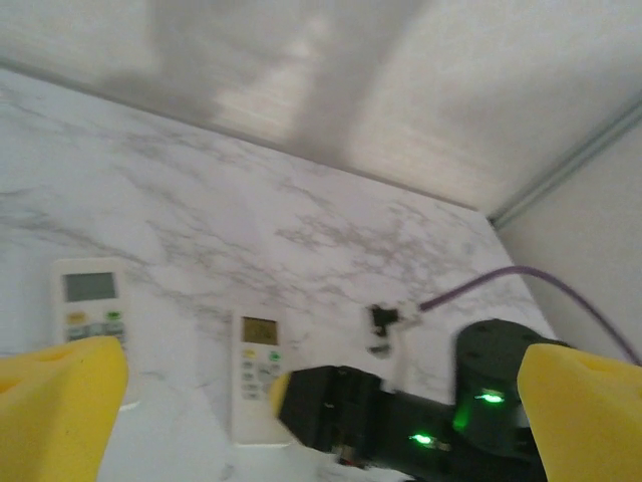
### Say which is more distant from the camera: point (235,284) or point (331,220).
point (331,220)

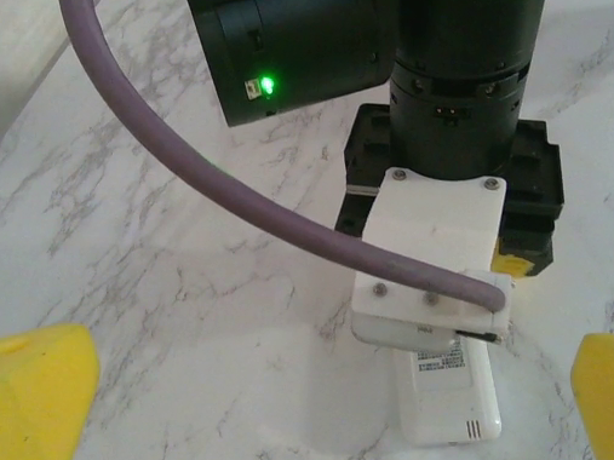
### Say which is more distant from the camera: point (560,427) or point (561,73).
point (561,73)

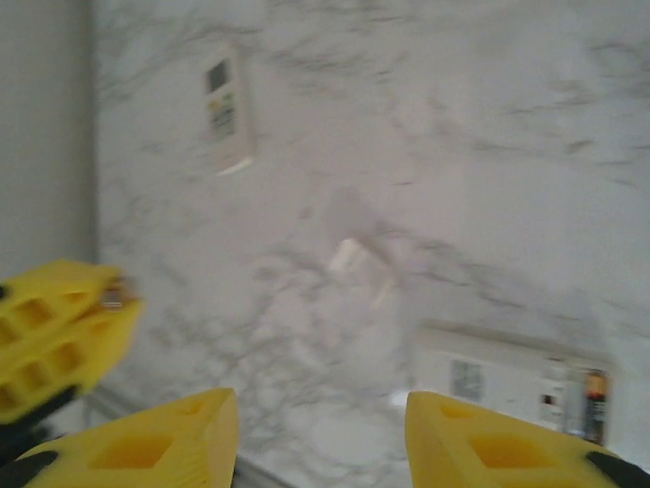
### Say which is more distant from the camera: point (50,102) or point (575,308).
point (50,102)

